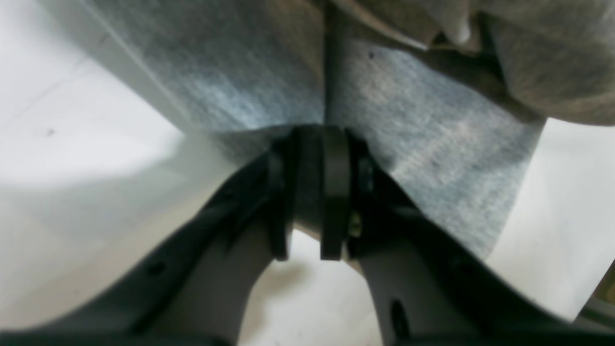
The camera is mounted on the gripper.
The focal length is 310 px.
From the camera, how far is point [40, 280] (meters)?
0.093 meters.
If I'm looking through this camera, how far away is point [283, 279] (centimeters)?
12.1 centimeters.
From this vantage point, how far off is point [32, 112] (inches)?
3.4 inches.
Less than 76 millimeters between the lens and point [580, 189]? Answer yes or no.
No.
